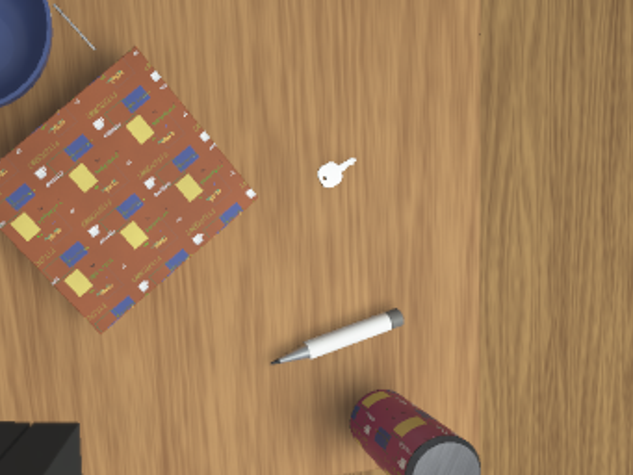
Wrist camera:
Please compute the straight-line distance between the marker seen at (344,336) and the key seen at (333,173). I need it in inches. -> 6.1 in
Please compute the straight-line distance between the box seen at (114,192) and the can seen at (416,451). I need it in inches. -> 12.3 in
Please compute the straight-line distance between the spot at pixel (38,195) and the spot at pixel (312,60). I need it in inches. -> 10.7 in
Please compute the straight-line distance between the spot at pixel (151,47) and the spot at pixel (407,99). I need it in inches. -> 9.5 in
